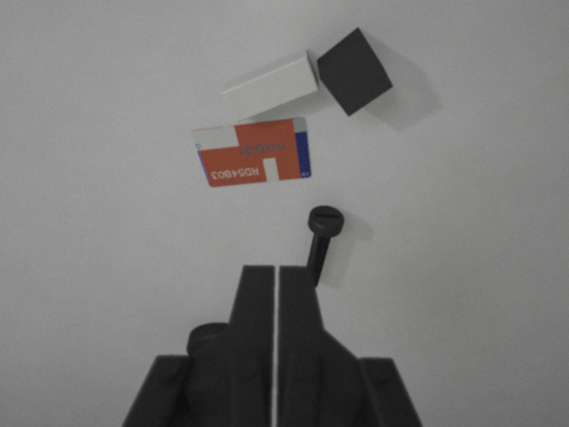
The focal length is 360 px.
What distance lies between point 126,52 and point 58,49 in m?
0.043

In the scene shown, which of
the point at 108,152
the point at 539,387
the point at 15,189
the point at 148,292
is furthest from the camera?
the point at 539,387

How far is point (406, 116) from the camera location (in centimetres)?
25.9

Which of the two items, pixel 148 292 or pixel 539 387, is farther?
pixel 539 387

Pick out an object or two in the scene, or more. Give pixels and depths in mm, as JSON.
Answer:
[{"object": "card", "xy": [254, 152], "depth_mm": 280}, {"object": "bolt", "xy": [324, 227], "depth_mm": 295}, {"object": "cube", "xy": [353, 73], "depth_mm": 207}]

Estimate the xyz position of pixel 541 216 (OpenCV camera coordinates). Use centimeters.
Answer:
(23.1, 0.3, 32.3)

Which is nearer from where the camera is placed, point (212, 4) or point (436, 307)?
point (212, 4)

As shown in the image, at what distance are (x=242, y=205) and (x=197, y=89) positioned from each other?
0.352 ft

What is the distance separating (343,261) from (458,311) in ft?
0.561

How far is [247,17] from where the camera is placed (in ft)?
0.710

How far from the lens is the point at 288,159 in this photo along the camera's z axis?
11.17 inches

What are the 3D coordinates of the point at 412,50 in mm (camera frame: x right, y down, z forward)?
(81, -103, 228)

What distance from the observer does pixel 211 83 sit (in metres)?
0.244

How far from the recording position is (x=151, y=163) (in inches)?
11.36

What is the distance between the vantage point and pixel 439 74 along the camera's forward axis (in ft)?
0.781

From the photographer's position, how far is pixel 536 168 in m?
0.288

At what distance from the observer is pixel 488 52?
0.229 m

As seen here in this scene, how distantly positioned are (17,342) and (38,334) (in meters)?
0.045
